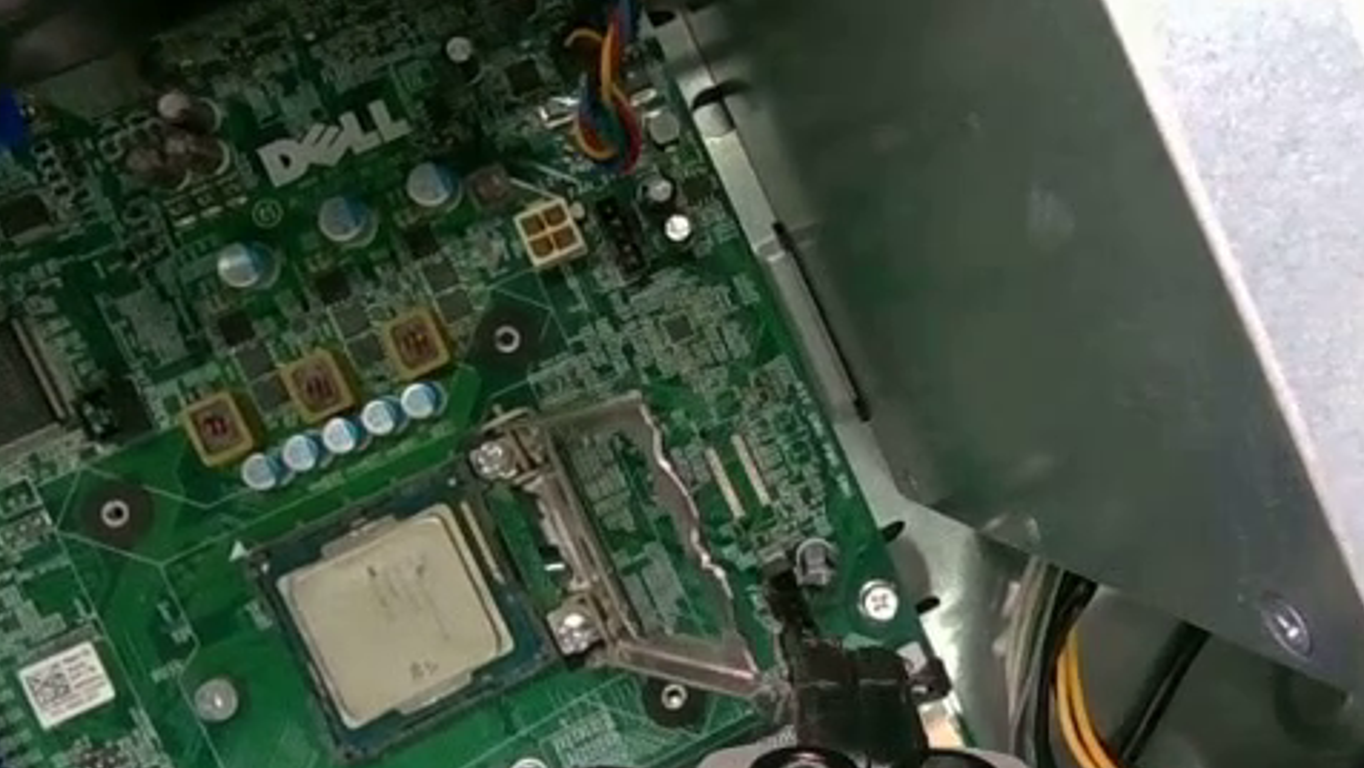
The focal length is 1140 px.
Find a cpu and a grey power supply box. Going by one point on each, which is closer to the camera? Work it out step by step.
Cpu: at (396, 611), depth ≈ 20.2 cm
Grey power supply box: at (1265, 55), depth ≈ 8.6 cm
Compare the depths: 8.6 < 20.2
Closer: grey power supply box
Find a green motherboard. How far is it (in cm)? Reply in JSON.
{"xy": [199, 353], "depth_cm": 20.4}
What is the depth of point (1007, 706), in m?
0.232
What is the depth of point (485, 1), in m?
0.215
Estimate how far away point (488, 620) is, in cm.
20.6
